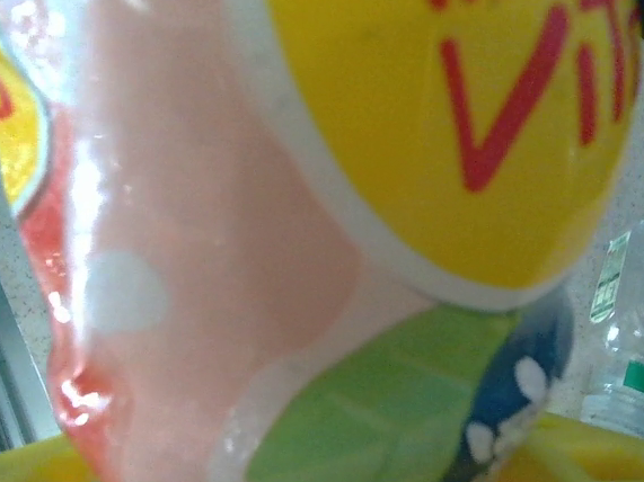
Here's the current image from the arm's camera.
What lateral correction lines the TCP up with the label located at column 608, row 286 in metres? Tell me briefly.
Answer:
About 0.206 m right, I think.
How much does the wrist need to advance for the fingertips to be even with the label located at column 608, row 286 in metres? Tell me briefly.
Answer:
Around 0.216 m forward.
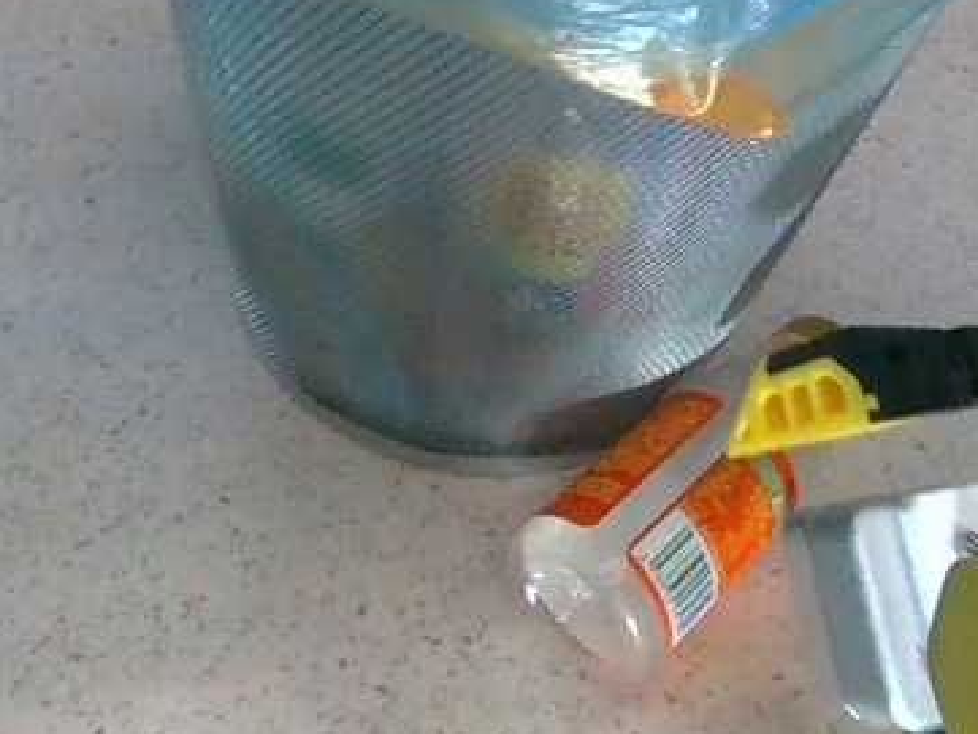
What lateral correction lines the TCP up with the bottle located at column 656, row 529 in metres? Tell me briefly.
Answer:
About 0.066 m right, I think.
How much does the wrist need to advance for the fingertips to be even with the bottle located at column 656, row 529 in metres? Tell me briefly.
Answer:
Around 0.178 m forward.
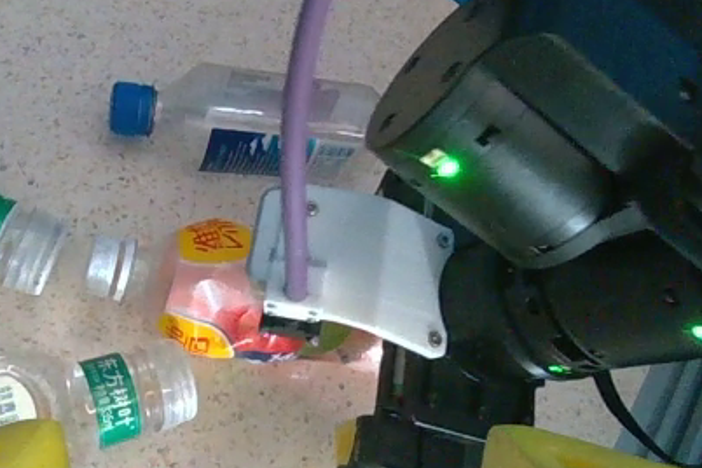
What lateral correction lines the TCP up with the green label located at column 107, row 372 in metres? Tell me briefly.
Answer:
About 0.073 m left, I think.
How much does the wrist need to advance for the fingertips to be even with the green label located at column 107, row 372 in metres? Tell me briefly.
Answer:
Around 0.164 m forward.
